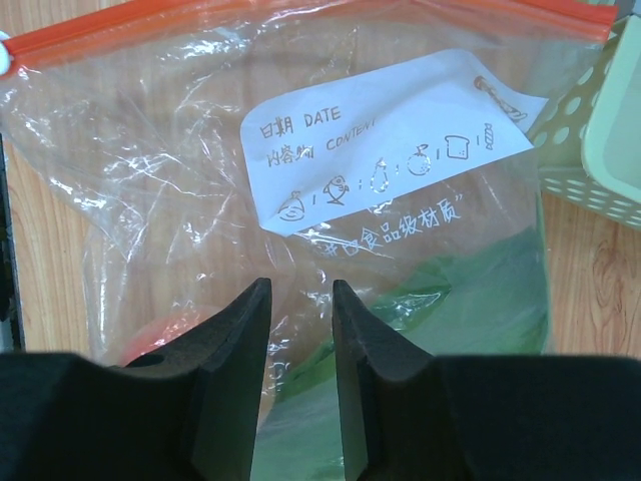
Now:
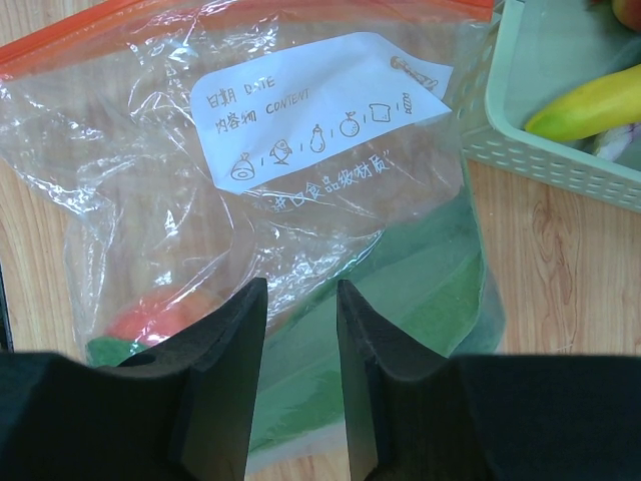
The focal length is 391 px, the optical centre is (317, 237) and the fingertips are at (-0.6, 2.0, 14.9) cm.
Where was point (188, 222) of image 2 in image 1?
[223, 250]
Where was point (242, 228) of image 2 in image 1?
[285, 271]
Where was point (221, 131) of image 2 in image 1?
[272, 165]
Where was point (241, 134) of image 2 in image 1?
[295, 171]
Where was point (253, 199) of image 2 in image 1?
[302, 244]
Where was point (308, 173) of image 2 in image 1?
[366, 218]
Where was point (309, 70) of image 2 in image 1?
[381, 96]
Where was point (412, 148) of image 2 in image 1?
[489, 194]
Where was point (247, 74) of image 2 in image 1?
[310, 102]
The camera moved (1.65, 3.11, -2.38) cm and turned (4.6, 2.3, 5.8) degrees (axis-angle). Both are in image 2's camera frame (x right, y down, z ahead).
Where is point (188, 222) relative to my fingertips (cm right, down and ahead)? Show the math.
Same point in image 1: (223, 250)
Lens distortion: small
Corrected for the turn = (223, 250) rotated by (-4.6, -2.3, -5.8) degrees = (209, 292)
Shift in y = 292 - 222 = 70 px
Pixels from centre = 292 - 237 = 55 px
Depth = (focal length * move down - pixels from centre * move ahead) / shift = (391 * 3.11 - 55 * (-2.38)) / 70 = (1216.01 - (-130.9)) / 70 = 1346.91 / 70 = 19.2 cm
Right of the camera = (x - centre x) * depth / focal length = (188 - 317) * 19.2 / 391 = -6.3 cm
Down from the camera = (y - centre y) * depth / focal length = (222 - 237) * 19.2 / 391 = -0.7 cm
From the fingertips = (right, down, depth) - fingertips = (-6.3, -0.7, 19.2) - (-0.6, 2.0, 14.9) = (-5.7, -2.7, 4.3) cm
Would closing now pinch that exact spot? no
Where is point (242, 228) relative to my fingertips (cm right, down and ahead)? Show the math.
Same point in image 1: (285, 271)
Lens distortion: small
Corrected for the turn = (285, 271) rotated by (-4.6, -2.3, -5.8) degrees = (274, 307)
Shift in y = 307 - 228 = 79 px
Pixels from centre = 307 - 237 = 70 px
Depth = (focal length * move down - pixels from centre * move ahead) / shift = (391 * 3.11 - 70 * (-2.38)) / 79 = (1216.01 - (-166.6)) / 79 = 1382.61 / 79 = 17.5 cm
Right of the camera = (x - centre x) * depth / focal length = (242 - 317) * 17.5 / 391 = -3.4 cm
Down from the camera = (y - centre y) * depth / focal length = (228 - 237) * 17.5 / 391 = -0.4 cm
From the fingertips = (right, down, depth) - fingertips = (-3.4, -0.4, 17.5) - (-0.6, 2.0, 14.9) = (-2.8, -2.4, 2.6) cm
Would closing now pinch that exact spot? no
